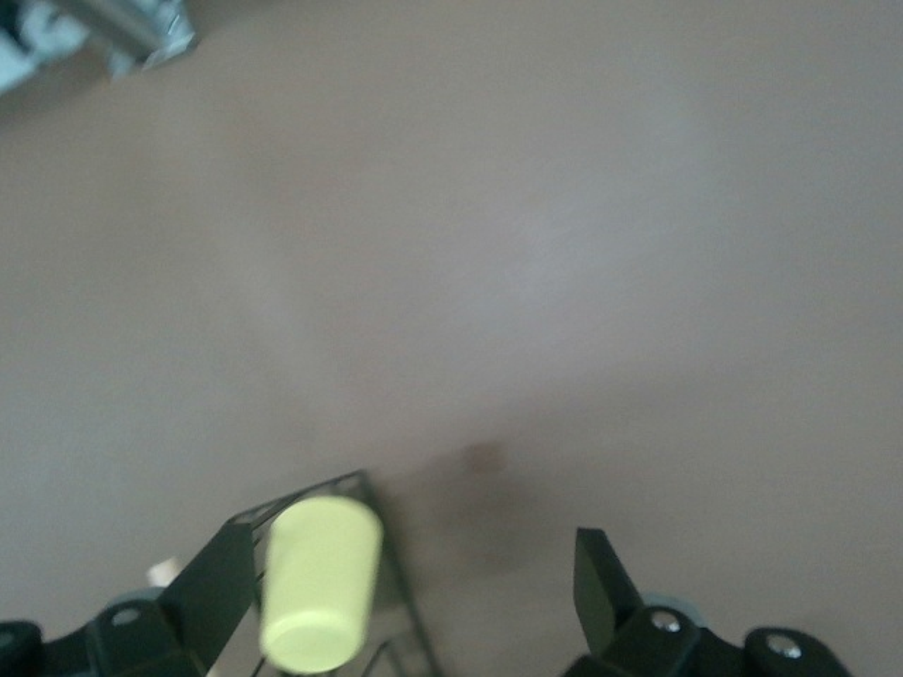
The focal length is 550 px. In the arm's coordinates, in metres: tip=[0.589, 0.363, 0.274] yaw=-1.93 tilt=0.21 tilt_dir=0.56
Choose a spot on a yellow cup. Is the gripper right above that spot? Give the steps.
Yellow cup: pixel (328, 536)
Spot straight below the gripper: (496, 417)
Gap right in the picture ≈ -0.096 m
Gap up in the picture ≈ -0.060 m
Picture right, in the arm's axes = (cos(yaw), sin(yaw)) = (cos(-1.93), sin(-1.93)) = (-0.352, -0.936)
Picture up, in the arm's axes = (-sin(yaw), cos(yaw)) = (0.936, -0.352)
Move = gap right × picture right + gap up × picture up = -0.096 × (-0.352, -0.936) + (-0.060) × (0.936, -0.352) = (-0.022, 0.111) m
New position = tip + move = (0.589, 0.363) + (-0.022, 0.111) = (0.567, 0.474) m
Length of the move = √((-0.022)² + 0.111²) = 0.113 m
Lined up (within 0.02 m)? 0.113 ≥ 0.02, so no
